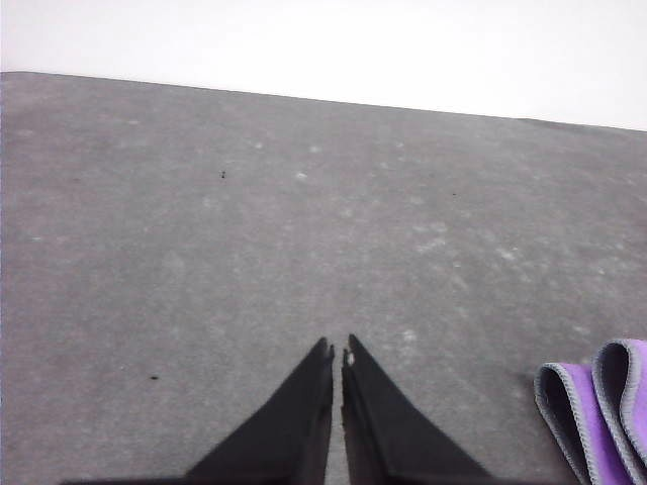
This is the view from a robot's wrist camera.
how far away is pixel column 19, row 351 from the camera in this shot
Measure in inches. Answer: 9.9 in
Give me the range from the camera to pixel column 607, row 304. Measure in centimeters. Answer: 35.5 cm
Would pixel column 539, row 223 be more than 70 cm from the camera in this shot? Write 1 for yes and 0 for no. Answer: 0
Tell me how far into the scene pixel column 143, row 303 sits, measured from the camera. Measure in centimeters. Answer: 29.3 cm
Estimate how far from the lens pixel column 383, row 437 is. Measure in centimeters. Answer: 7.8 cm
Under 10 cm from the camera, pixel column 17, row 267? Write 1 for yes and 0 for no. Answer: 0
